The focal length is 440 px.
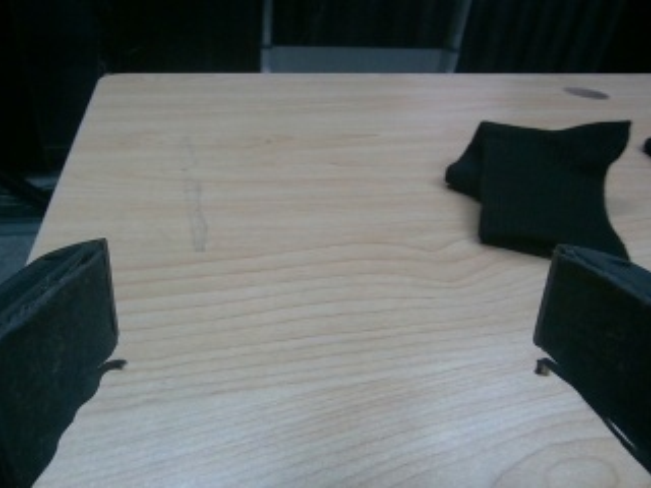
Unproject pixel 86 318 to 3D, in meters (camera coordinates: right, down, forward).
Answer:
(-0.042, 0.013, 0.074)

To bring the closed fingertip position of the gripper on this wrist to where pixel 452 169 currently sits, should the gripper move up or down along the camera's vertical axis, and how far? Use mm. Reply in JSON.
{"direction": "up", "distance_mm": 56}

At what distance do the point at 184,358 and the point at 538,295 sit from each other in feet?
0.538

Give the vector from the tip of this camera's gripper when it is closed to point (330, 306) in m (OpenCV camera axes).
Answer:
(0.003, 0.020, 0.082)

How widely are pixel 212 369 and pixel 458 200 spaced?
197 millimetres

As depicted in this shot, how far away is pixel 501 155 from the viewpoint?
0.958ft

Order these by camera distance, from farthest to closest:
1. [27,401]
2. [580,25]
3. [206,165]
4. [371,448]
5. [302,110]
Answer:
[580,25] > [302,110] > [206,165] > [371,448] > [27,401]

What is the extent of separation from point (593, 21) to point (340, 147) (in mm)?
1525

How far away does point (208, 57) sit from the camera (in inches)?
54.49

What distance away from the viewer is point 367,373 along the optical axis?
6.60 inches

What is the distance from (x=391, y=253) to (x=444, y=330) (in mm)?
56

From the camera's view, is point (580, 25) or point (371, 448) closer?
point (371, 448)

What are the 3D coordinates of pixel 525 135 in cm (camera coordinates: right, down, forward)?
(13.0, -7.1, 30.2)

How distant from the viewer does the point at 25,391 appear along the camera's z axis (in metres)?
0.058

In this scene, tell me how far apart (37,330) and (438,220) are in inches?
9.23

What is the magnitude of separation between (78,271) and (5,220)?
4.675ft

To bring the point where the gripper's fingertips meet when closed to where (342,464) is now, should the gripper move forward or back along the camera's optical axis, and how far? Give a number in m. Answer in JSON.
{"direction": "forward", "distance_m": 0.023}

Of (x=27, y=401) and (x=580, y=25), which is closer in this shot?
(x=27, y=401)

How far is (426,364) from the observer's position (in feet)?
0.572

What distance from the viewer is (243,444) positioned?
0.452 feet

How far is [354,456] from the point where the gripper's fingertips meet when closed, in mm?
66

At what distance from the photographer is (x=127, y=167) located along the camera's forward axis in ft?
0.933

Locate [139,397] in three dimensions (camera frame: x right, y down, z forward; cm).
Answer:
(-6.4, 5.3, 14.6)

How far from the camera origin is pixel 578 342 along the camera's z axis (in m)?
0.084

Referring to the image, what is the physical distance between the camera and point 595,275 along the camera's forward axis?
3.19 inches

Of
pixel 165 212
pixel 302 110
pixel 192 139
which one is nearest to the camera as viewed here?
pixel 165 212

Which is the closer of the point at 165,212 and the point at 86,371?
the point at 86,371
